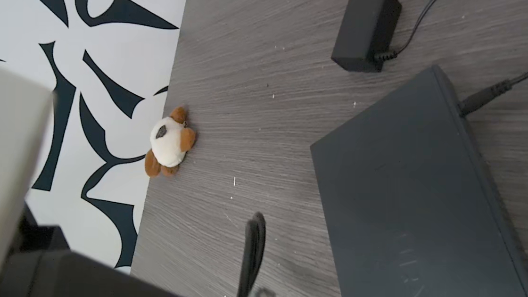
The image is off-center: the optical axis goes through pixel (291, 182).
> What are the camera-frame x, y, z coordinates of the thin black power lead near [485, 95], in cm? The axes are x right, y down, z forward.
11.8, -5.1, 17.9
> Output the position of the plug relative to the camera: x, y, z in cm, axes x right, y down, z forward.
7.0, -12.6, 23.3
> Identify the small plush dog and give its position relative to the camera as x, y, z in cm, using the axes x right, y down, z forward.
-14.4, -7.2, 44.3
